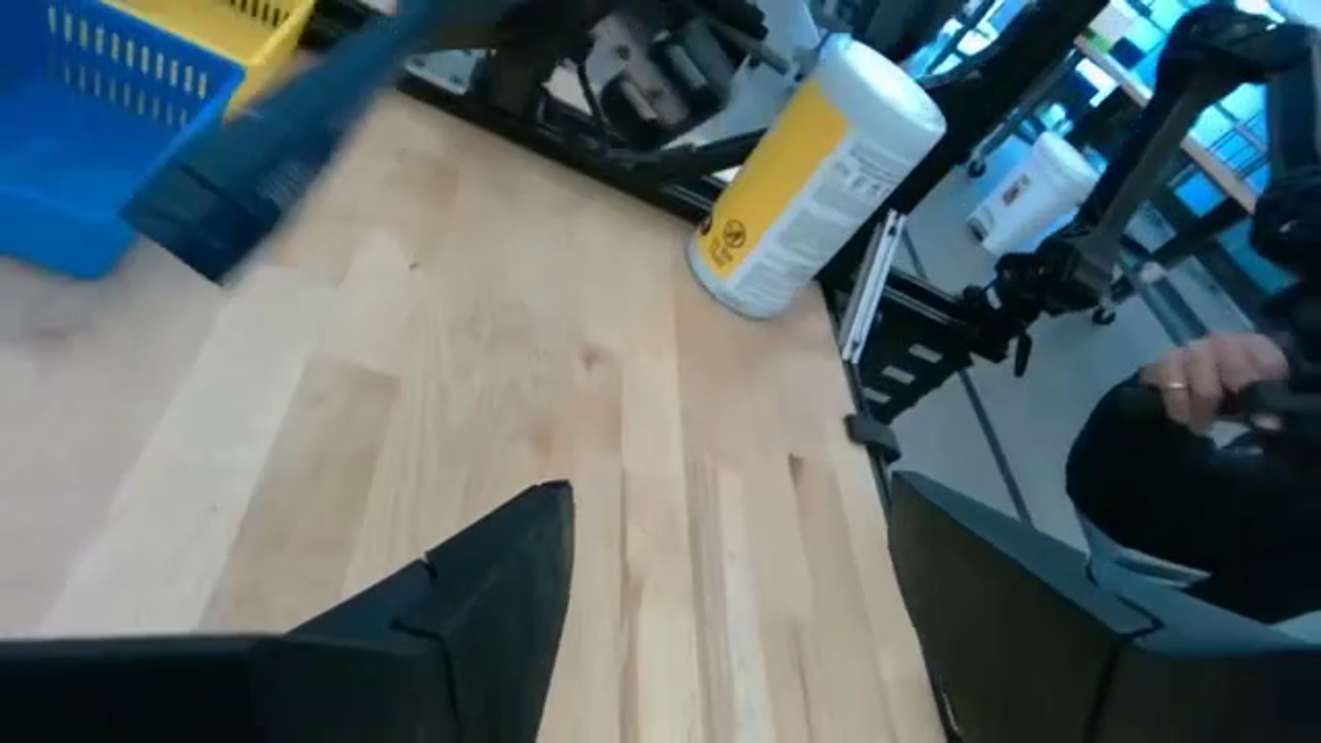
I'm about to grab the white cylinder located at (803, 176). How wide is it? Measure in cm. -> 10 centimetres
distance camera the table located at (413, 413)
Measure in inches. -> 14 inches
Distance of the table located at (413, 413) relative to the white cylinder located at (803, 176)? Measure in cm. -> 33 centimetres
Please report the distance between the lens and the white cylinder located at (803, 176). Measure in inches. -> 20 inches
